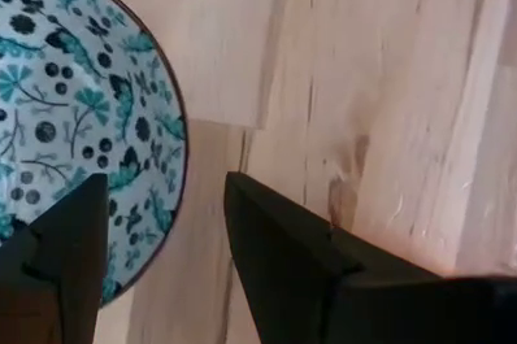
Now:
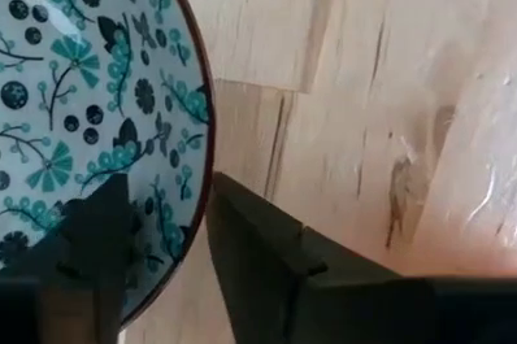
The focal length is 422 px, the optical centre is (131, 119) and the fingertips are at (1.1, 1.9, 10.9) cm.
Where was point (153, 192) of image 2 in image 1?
[149, 194]
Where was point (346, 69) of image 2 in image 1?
[288, 110]
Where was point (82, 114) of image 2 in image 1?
[96, 145]
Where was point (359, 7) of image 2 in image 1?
[294, 67]
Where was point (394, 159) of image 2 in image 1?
[329, 178]
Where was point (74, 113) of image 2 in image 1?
[90, 144]
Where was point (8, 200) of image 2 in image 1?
[38, 212]
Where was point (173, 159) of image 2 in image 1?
[163, 168]
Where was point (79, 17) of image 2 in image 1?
[96, 75]
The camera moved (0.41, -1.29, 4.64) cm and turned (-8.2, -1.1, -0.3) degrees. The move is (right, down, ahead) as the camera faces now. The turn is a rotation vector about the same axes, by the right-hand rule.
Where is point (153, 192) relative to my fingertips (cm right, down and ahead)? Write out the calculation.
Match in image 1: (149, 194)
Lens distortion: small
Corrected for the turn = (149, 194) rotated by (8.2, 1.1, 0.3) degrees = (157, 133)
Shift in y = 133 − 192 = -59 px
Pixels from centre = 133 − 119 = 14 px
Depth = (focal length × move down − pixels from centre × move ahead) ÷ shift = (422 × (-1.29) − 14 × 4.64) ÷ (-59) = (-544.38 − 64.96) ÷ (-59) = -609.34 ÷ (-59) = 10.3 cm
Right of the camera = (x − centre x) × depth ÷ focal length = (153 − 131) × 10.3 ÷ 422 = 0.5 cm
Down from the camera = (y − centre y) × depth ÷ focal length = (192 − 119) × 10.3 ÷ 422 = 1.8 cm
Offset = (right, down, depth) − fingertips = (0.5, 1.8, 10.3) − (1.1, 1.9, 10.9) = (-0.6, -0.1, -0.6) cm
Between the fingers? yes
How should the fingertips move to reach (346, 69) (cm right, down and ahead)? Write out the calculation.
Match in image 1: (288, 110)
Lens distortion: small
Corrected for the turn = (288, 110) rotated by (8.2, 1.1, 0.3) degrees = (300, 50)
Shift in x = 300 − 346 = -46 px
Pixels from centre = 300 − 131 = 169 px
Depth = (focal length × move right − pixels from centre × move ahead) ÷ shift = (422 × 0.41 − 169 × 4.64) ÷ (-46) = (173.02 − 784.16) ÷ (-46) = -611.14 ÷ (-46) = 13.3 cm
Right of the camera = (x − centre x) × depth ÷ focal length = (346 − 131) × 13.3 ÷ 422 = 6.8 cm
Down from the camera = (y − centre y) × depth ÷ focal length = (69 − 119) × 13.3 ÷ 422 = -1.6 cm
Offset = (right, down, depth) − fingertips = (6.8, -1.6, 13.3) − (1.1, 1.9, 10.9) = (5.7, -3.5, 2.4) cm
Between the fingers? no
